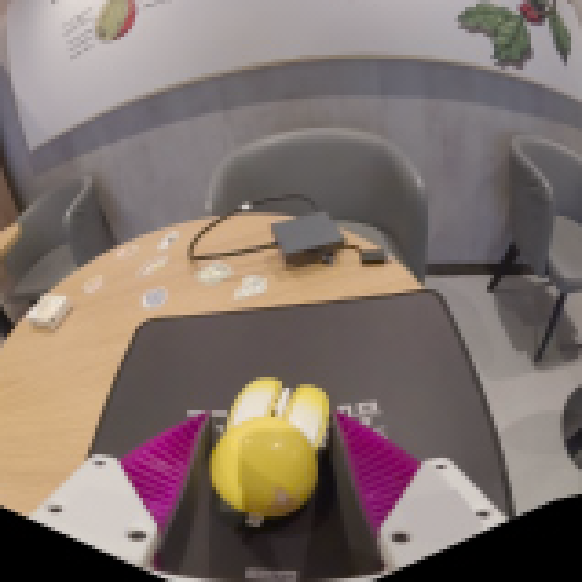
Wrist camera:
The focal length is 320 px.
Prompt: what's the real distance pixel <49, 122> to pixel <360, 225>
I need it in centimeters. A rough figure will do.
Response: 165 centimeters

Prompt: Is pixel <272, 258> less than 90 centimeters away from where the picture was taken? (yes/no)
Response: yes

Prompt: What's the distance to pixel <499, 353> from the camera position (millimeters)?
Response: 1051 millimeters

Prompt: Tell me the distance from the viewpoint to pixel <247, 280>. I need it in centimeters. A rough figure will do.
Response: 35 centimeters

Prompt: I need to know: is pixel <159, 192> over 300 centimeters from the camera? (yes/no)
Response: no

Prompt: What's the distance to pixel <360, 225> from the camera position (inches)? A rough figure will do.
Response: 42 inches

